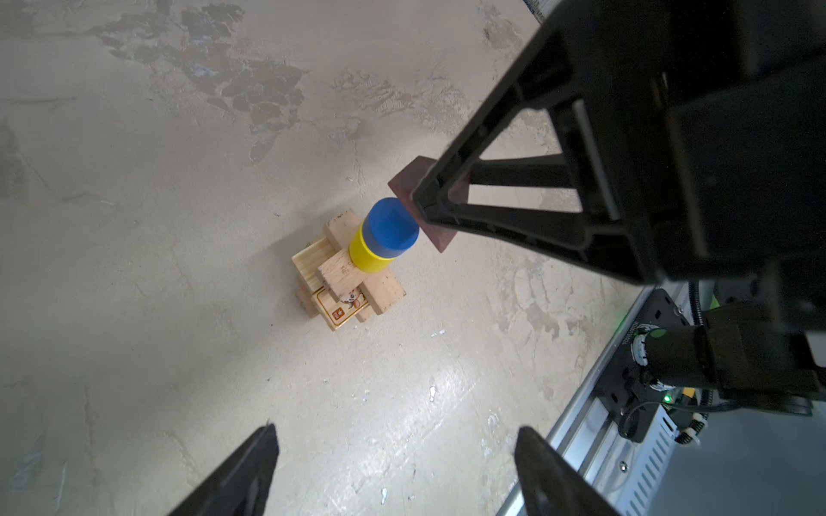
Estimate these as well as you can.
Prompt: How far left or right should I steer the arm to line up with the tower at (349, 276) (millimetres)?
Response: Left: 29 mm.

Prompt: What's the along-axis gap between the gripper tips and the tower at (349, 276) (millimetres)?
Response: 102 mm.

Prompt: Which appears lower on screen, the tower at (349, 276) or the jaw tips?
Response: The jaw tips.

